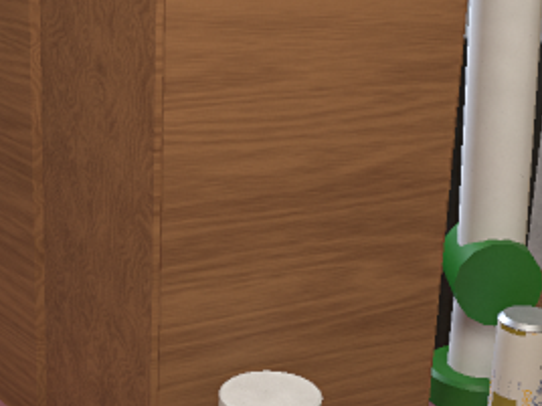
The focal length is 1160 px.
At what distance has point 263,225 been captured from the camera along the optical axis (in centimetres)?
81.9

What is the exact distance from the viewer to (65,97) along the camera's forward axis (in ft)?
2.950

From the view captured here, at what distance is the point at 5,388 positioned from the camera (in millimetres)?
1074

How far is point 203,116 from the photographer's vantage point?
770 mm

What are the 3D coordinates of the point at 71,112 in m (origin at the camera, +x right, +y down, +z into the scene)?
(-0.153, -0.070, 0.891)

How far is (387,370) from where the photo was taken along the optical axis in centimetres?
91.6

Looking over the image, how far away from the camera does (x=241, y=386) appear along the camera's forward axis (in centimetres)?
81.3

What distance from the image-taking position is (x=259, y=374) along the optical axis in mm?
833

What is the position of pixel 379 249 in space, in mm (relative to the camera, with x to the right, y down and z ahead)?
(82, 35, 878)

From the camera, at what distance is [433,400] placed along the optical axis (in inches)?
44.05

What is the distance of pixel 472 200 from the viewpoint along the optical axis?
1.068 metres
